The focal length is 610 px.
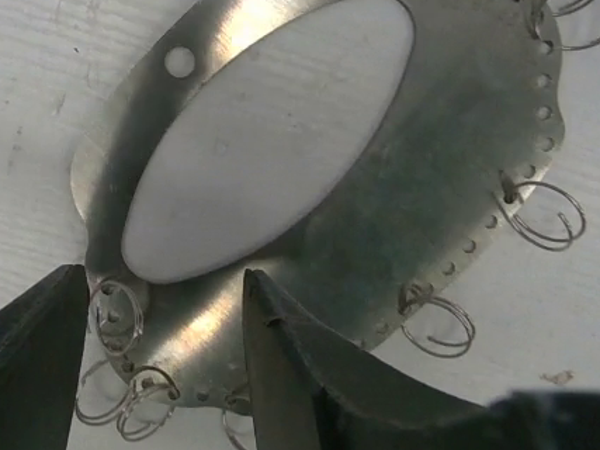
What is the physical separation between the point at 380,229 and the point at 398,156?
0.078 ft

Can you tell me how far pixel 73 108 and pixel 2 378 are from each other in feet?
0.388

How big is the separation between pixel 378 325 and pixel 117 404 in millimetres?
92

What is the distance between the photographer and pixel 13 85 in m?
0.171

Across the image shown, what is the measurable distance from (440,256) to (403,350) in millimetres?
34

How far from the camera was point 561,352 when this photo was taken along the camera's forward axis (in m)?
0.224

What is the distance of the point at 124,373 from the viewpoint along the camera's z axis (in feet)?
0.653

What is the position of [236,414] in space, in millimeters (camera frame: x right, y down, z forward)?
(-22, 65, 210)

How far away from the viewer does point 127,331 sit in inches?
7.70

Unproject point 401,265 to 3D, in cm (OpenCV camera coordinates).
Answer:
(3.1, 1.3, 20.7)

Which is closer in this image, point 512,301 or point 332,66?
point 332,66

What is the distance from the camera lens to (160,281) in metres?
0.194

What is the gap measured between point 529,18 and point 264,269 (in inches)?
4.31

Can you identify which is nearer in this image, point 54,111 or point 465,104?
point 54,111

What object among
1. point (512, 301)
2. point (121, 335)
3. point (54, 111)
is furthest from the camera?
point (512, 301)

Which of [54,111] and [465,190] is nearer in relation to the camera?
[54,111]

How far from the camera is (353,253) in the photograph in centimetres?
20.3

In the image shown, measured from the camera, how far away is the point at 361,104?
19.2 cm

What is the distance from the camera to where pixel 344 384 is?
0.266ft

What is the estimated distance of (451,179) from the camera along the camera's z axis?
20.3 centimetres

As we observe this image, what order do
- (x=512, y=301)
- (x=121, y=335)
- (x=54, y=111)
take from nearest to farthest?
(x=54, y=111) < (x=121, y=335) < (x=512, y=301)

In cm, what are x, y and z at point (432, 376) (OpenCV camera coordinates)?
(4.3, 5.1, 21.9)

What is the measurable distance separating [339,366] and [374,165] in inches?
4.56
